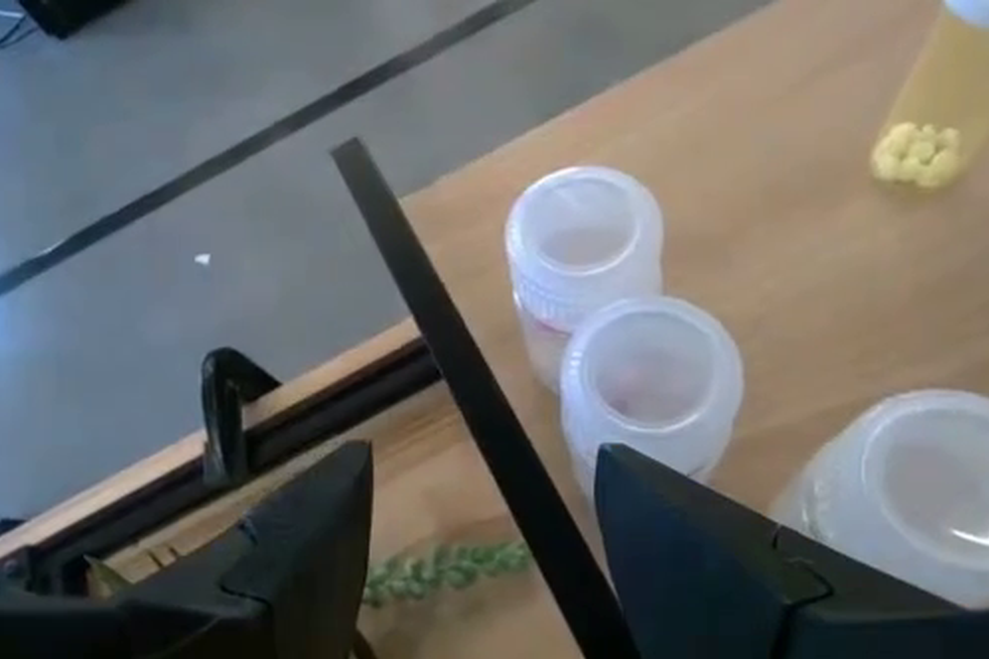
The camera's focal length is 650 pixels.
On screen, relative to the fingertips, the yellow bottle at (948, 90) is higher.
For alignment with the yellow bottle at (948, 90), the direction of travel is right.
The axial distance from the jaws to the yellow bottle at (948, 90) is 0.069 meters.
